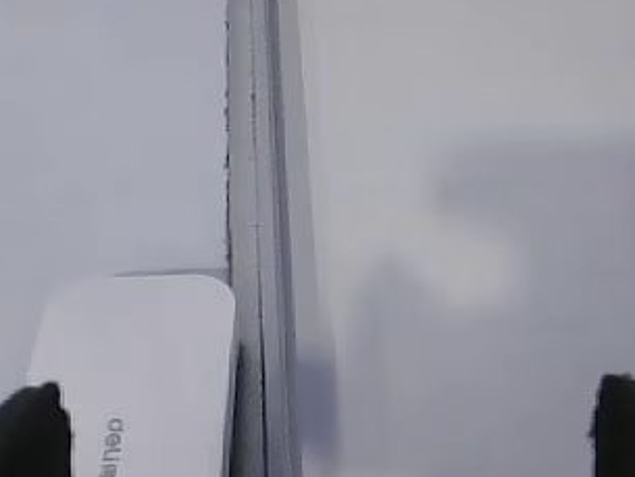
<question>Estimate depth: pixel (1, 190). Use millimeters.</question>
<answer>about 389 mm</answer>
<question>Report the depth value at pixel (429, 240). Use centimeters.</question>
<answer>about 36.4 cm</answer>
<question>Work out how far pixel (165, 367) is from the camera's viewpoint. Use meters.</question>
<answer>about 0.301 m</answer>
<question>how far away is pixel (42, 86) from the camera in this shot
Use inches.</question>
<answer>about 16.5 in</answer>
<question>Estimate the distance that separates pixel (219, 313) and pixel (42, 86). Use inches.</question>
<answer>about 6.3 in</answer>
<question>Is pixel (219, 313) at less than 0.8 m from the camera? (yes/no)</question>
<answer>yes</answer>
